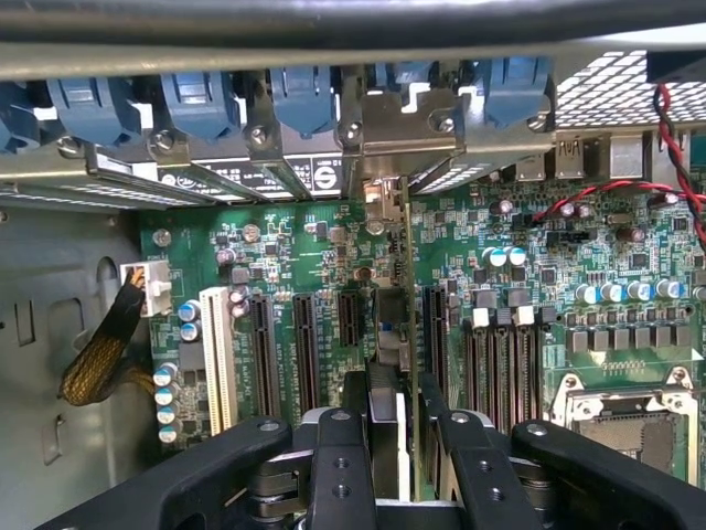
What's the camera's distance to the point at (654, 341)?
Options: 13 inches | 8 inches | 21 inches | 34 inches
8 inches
How far is the point at (220, 351) from me, looking through this camera?
Options: 8 inches | 13 inches
8 inches
So how far away from us is the green motherboard at (528, 299) in this picture?
Options: 8 inches | 4 inches
8 inches
From where this photo was taken, how far away is the point at (137, 281)?
Options: 13 inches | 2 inches | 4 inches | 7 inches
7 inches
